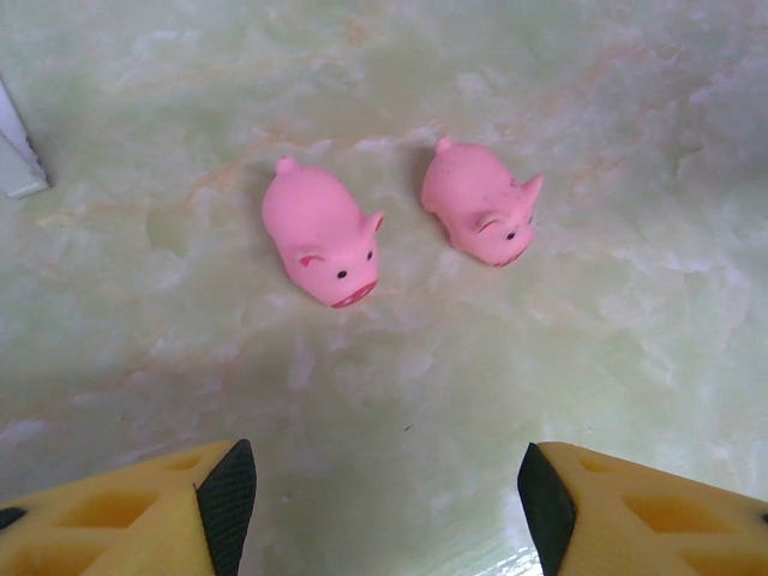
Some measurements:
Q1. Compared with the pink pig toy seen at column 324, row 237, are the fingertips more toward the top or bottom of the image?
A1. bottom

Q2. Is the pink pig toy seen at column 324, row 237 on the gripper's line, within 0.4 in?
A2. nope

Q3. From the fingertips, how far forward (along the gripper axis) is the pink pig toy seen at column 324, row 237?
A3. 0.064 m

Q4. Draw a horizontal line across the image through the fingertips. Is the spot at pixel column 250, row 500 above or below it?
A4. below

